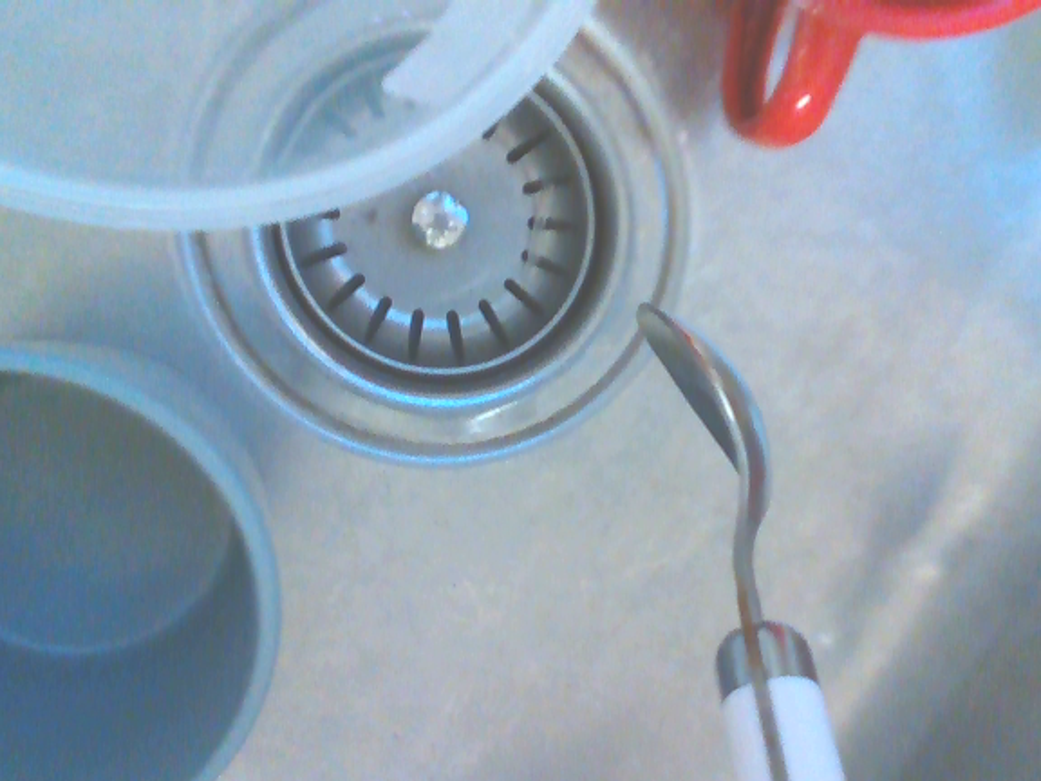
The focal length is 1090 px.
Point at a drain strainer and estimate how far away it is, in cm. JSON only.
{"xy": [425, 244], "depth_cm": 27.6}
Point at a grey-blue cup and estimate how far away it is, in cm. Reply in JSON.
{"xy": [111, 597], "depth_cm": 27.1}
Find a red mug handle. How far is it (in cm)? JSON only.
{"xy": [796, 82], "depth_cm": 23.4}
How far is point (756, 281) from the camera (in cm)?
27.7
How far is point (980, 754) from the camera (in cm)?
27.9
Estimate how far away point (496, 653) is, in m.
0.29
